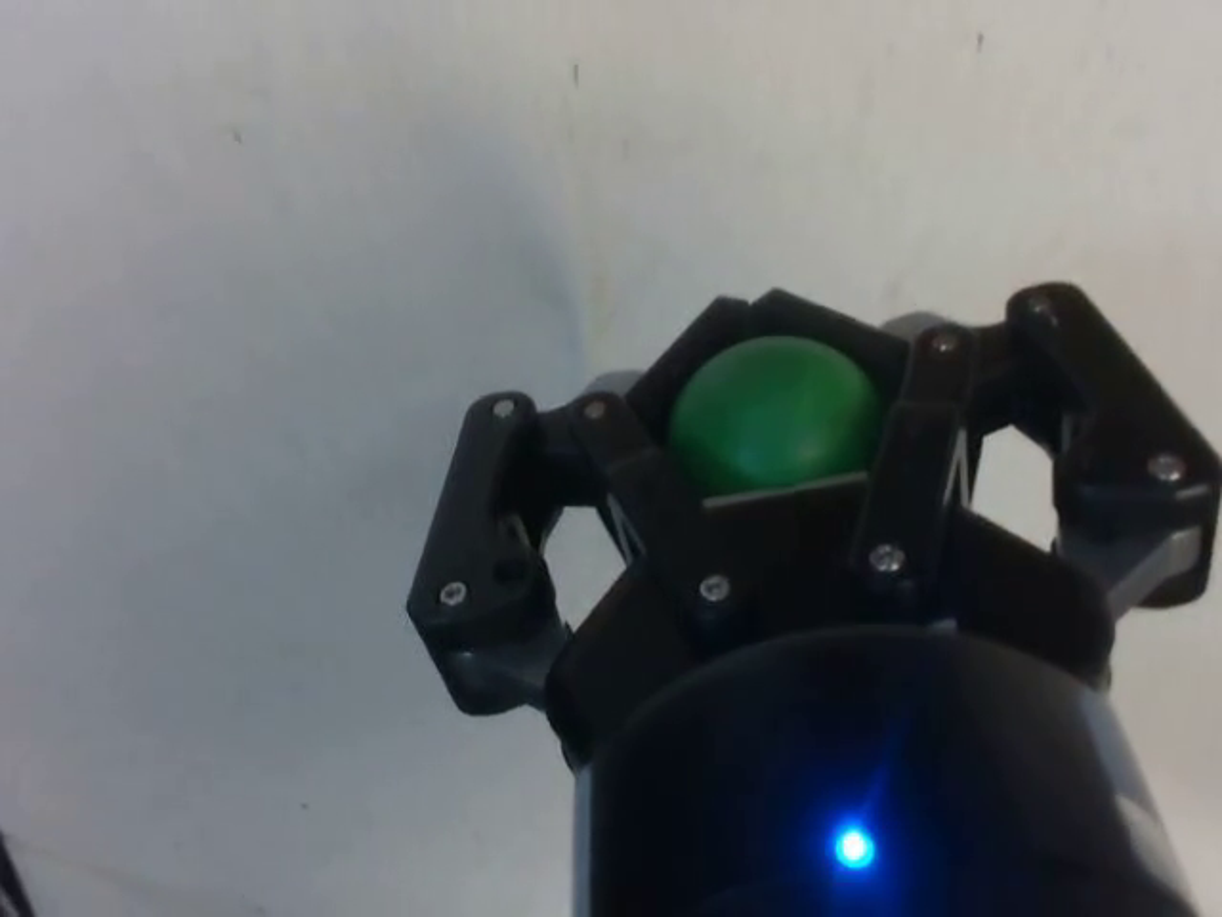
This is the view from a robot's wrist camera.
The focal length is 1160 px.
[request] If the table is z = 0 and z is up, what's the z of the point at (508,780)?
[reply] ~0.0 inches
